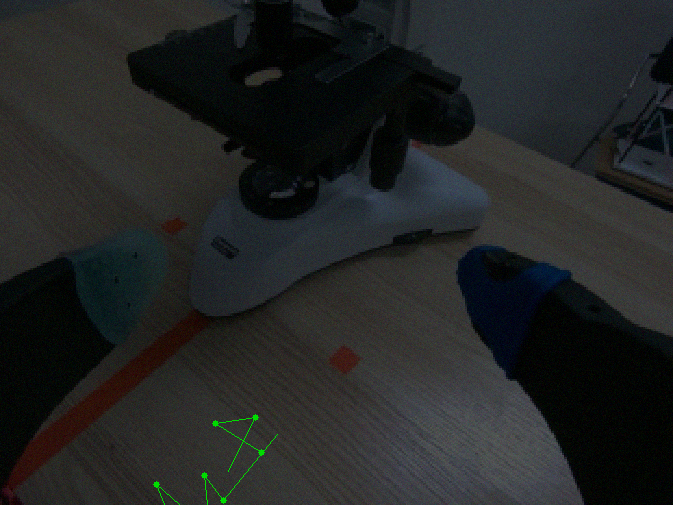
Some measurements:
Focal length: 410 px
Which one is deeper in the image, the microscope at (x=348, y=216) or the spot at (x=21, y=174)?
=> the spot at (x=21, y=174)
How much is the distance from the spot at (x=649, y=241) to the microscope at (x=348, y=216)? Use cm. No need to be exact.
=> 35 centimetres
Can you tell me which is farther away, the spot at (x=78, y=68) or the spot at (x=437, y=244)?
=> the spot at (x=78, y=68)
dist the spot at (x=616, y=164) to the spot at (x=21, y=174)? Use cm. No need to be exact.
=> 118 centimetres
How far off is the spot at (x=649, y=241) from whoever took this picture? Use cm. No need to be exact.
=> 45 centimetres
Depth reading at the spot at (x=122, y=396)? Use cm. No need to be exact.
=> 30 centimetres
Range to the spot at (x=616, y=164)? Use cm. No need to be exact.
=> 101 centimetres
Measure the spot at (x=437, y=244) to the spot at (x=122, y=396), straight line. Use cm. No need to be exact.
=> 31 centimetres
